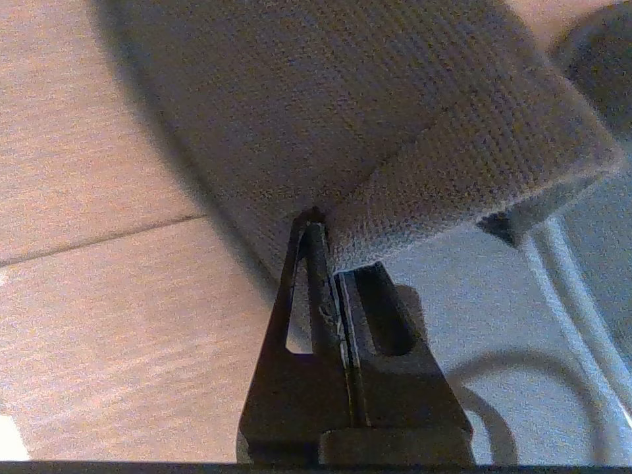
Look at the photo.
<question>Give me the range from the camera to pixel column 207, row 442.</question>
<answer>Around 0.134 m.</answer>
<question>How far are pixel column 84, row 178 and pixel column 133, row 112 from each other?</question>
<answer>That's roughly 0.030 m.</answer>
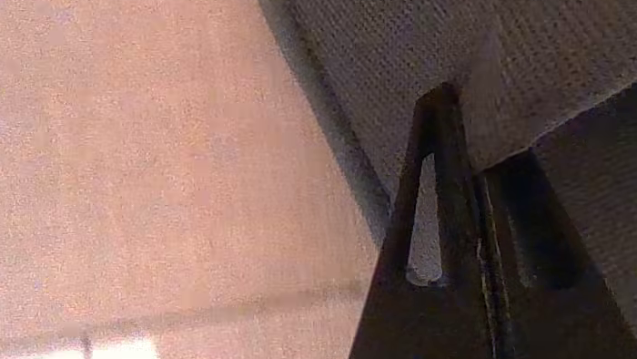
<question>Give me the range from the camera to pixel column 249, row 293.</question>
<answer>Around 0.163 m.</answer>
<question>How far are pixel column 400, row 110 and pixel column 326, row 135 from each other?</question>
<answer>That's roughly 0.023 m.</answer>
